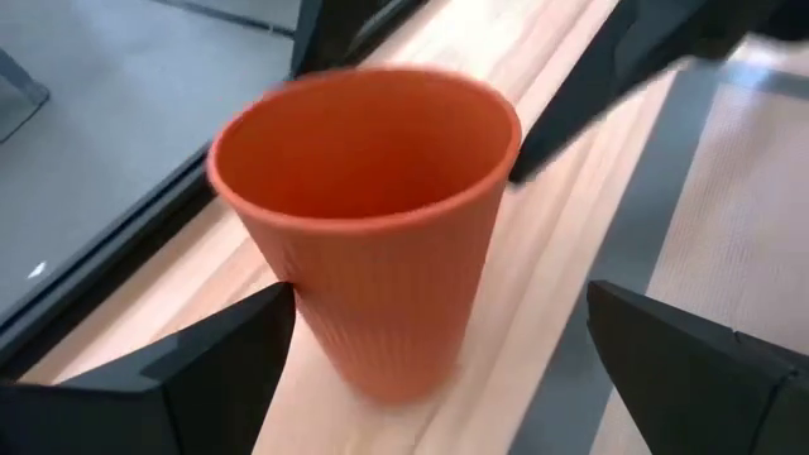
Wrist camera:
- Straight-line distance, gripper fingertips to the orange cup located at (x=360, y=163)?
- 2.7 inches
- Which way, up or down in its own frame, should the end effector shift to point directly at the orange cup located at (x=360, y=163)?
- up
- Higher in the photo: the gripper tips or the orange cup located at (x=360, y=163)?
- the orange cup located at (x=360, y=163)
